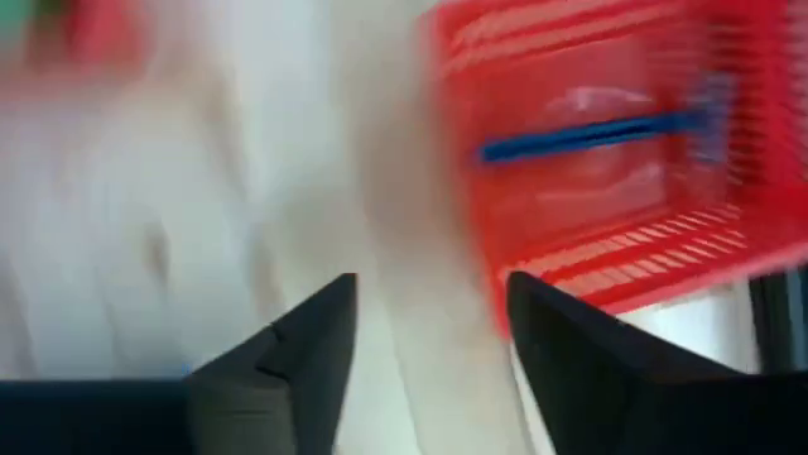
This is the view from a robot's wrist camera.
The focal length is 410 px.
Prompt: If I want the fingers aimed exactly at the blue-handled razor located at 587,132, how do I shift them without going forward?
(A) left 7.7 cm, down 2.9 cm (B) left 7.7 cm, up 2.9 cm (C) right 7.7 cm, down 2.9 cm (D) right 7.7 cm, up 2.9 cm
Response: (D)

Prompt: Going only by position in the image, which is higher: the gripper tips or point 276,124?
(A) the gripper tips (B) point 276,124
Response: (B)

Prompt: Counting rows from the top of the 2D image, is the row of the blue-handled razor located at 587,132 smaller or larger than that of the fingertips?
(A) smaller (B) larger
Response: (A)

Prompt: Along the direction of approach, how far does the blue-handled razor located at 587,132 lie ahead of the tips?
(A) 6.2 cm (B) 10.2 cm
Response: (B)

